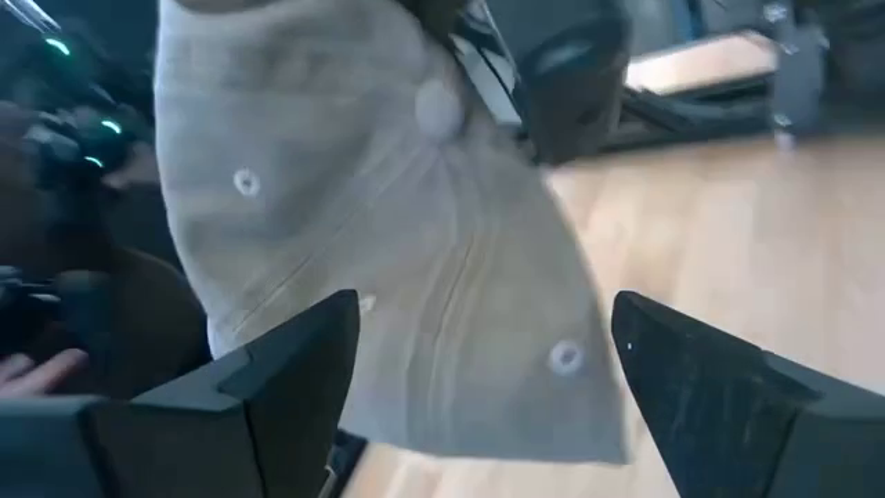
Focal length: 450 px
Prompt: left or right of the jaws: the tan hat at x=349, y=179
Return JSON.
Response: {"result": "left"}

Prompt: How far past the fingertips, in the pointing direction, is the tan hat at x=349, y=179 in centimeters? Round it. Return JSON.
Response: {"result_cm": 4}

